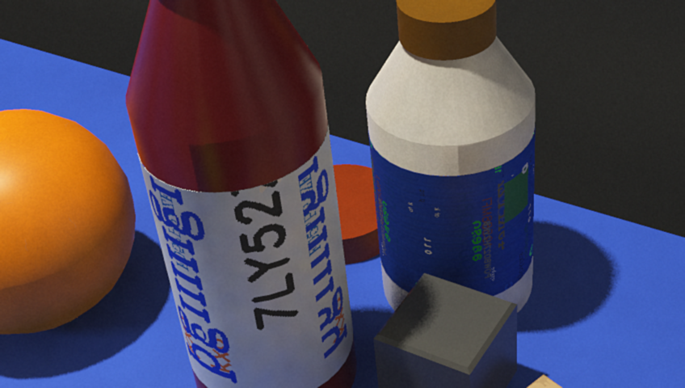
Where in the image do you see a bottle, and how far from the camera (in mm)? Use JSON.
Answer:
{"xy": [453, 153], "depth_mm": 350}

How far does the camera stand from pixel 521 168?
366 millimetres

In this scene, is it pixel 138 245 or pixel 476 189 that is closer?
pixel 476 189

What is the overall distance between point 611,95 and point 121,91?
0.245 meters

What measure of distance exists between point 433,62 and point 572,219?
0.122m

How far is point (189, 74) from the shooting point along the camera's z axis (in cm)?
29.5

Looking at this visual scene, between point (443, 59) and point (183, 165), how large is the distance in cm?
8.7

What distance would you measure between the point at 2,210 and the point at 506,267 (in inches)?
6.53

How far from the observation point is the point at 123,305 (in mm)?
426

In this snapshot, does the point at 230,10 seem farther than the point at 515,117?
No

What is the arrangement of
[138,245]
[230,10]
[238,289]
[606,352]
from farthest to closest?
[138,245]
[606,352]
[238,289]
[230,10]

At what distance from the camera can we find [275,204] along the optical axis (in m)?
0.316

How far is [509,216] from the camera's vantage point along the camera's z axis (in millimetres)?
373

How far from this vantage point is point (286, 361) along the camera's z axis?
1.156 feet

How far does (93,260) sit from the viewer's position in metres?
0.387

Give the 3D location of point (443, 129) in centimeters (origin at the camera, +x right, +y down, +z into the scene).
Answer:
(3.1, -1.9, 34.8)

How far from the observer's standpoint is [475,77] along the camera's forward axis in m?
0.346

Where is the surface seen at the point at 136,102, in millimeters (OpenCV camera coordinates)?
(-55, -25, 309)
